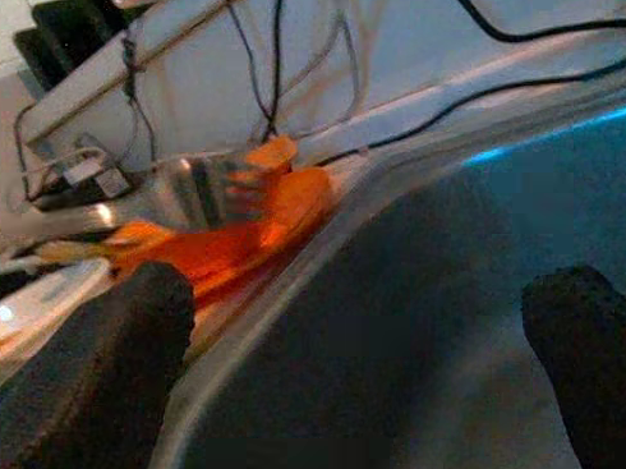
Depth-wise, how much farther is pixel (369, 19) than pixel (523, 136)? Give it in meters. Along the optical axis, pixel (369, 19) is offset behind pixel (523, 136) by 0.092 meters.
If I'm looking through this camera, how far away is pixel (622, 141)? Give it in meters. In camera coordinates, pixel (622, 141) has a depth of 0.323 meters.
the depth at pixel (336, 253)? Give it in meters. Pixel (336, 253) is at a depth of 0.354 meters.
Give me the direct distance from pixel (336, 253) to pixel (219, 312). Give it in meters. Measured in 3D, the distance from pixel (336, 253) to pixel (219, 312) is 0.088 meters.
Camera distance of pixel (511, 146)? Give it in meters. Looking through the camera, pixel (511, 146) is about 0.361 meters away.
